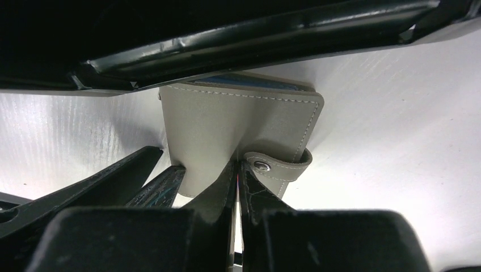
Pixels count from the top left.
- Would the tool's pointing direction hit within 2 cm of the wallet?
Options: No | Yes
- No
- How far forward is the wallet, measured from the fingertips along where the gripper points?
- 0.7 cm.
